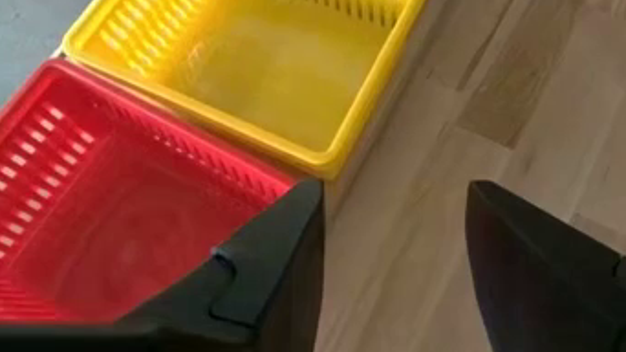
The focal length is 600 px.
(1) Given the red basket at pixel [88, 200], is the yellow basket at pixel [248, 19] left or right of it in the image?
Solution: right
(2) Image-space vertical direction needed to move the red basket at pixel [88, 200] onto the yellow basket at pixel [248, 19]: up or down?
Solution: up
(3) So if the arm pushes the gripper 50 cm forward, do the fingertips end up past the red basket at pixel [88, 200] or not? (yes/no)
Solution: yes
